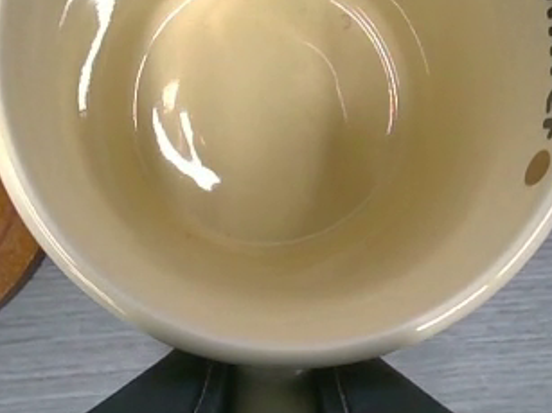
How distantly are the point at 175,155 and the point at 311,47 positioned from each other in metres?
0.033

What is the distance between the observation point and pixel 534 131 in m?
0.102

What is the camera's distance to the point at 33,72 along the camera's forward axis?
0.333 ft

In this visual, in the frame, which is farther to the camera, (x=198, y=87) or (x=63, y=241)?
(x=198, y=87)

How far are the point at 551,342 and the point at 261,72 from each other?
137mm

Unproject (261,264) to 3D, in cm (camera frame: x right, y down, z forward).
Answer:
(-0.3, 1.1, 13.1)

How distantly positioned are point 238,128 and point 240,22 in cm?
2.0

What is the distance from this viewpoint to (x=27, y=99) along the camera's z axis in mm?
98

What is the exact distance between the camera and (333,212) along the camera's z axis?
5.43 inches

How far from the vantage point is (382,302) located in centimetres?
10.2

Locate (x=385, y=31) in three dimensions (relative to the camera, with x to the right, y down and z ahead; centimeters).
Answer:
(2.1, -3.3, 13.5)

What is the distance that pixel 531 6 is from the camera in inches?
4.09

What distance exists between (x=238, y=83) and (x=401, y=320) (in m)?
0.063

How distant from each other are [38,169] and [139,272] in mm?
20

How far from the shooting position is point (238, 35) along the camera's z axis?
136 mm

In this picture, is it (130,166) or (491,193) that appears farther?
(130,166)

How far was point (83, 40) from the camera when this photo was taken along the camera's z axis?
11.7 cm

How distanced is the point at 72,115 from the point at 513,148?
0.069m

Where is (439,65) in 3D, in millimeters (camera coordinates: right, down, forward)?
(29, -25, 126)

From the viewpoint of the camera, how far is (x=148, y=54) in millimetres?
134

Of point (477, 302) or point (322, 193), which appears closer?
point (477, 302)
